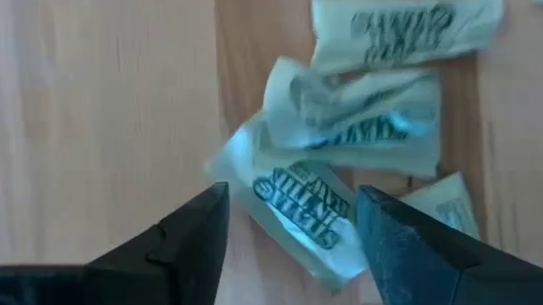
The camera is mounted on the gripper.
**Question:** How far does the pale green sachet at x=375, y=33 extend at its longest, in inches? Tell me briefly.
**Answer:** The maximum extent of the pale green sachet at x=375, y=33 is roughly 2.3 inches.

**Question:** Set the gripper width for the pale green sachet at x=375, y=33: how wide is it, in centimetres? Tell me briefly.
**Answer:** The pale green sachet at x=375, y=33 measures 2.1 centimetres across.

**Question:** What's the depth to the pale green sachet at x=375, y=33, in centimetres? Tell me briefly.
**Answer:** Looking through the camera, the pale green sachet at x=375, y=33 is about 10.6 centimetres away.

